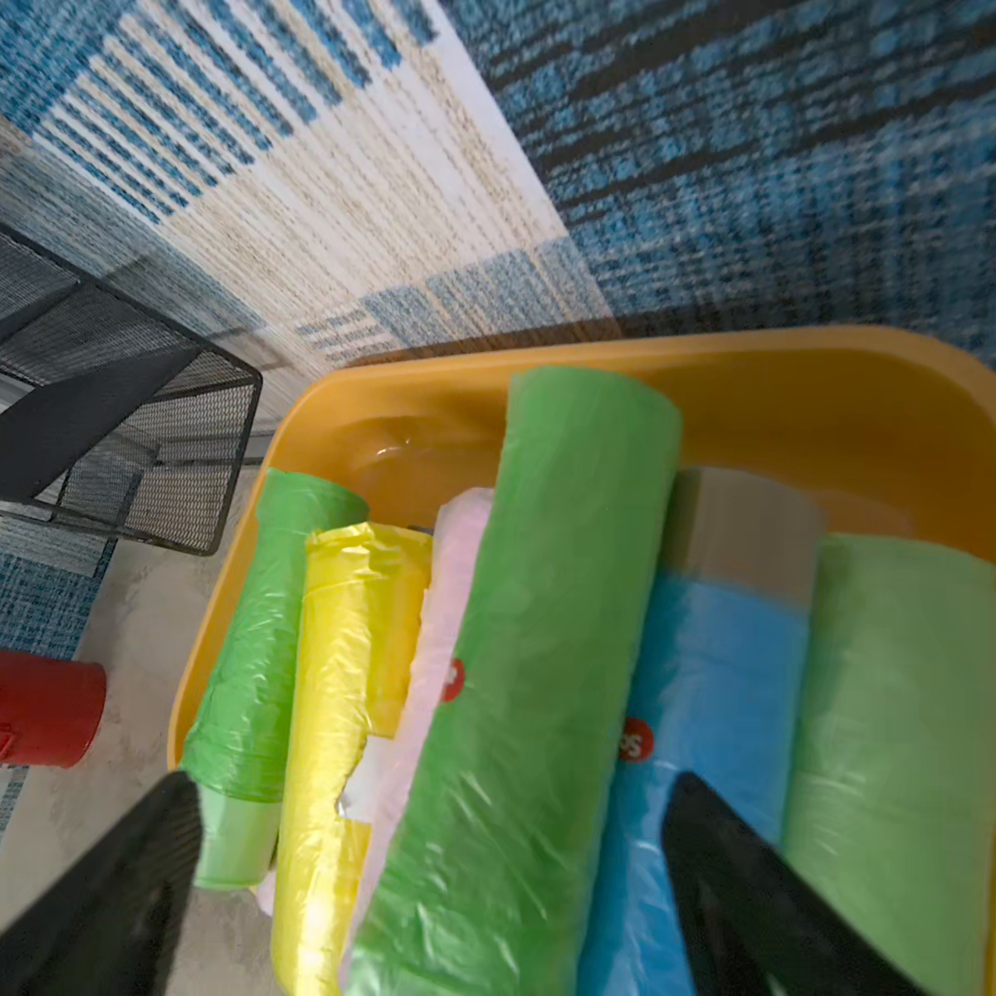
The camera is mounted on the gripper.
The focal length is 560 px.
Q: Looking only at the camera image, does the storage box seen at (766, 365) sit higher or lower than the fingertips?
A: Higher.
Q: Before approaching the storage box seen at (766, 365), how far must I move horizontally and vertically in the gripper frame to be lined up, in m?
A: 0.118m to the right, then 0.037m up.
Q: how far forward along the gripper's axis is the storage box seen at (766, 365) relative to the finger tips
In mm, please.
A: About 135mm.
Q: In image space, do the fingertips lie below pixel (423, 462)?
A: Yes.
